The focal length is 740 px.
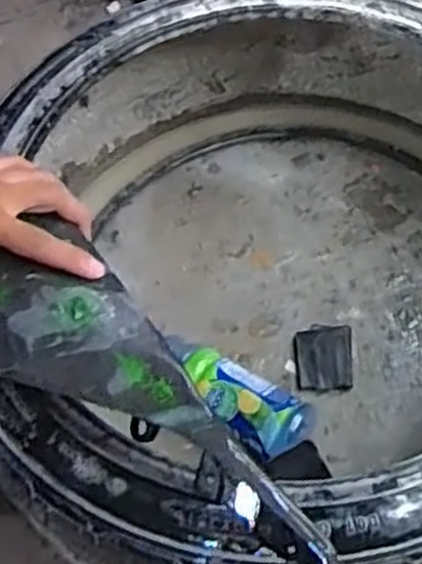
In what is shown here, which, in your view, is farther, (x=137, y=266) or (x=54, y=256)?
(x=137, y=266)

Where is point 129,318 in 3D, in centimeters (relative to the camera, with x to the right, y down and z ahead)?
(-5.4, 2.2, 53.1)

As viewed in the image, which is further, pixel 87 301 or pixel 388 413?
pixel 388 413

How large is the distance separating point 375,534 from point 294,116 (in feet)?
2.001

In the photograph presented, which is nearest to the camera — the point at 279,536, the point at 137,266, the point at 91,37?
the point at 279,536

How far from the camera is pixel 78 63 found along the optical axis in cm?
76.1

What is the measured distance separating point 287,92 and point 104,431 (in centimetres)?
57.1

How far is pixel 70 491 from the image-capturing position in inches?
21.98

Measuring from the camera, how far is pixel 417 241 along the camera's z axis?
2.987ft

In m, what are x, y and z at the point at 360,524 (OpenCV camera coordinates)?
(0.101, 0.158, 0.523)

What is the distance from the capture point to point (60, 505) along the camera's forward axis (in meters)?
0.561

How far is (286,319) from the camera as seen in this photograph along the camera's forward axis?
0.879 m

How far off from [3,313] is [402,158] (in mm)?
608

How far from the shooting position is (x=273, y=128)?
0.985 metres

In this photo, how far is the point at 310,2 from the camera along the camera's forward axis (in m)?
0.796

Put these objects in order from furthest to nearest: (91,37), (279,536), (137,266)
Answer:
(137,266), (91,37), (279,536)

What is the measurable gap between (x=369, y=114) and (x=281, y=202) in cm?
17.7

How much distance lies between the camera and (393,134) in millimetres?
968

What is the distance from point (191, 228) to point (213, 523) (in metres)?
0.470

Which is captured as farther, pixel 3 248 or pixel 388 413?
pixel 388 413

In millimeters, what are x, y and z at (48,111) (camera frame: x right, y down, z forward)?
(-158, -168, 740)

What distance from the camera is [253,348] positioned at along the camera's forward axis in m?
0.865

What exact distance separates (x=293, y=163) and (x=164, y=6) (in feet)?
0.958
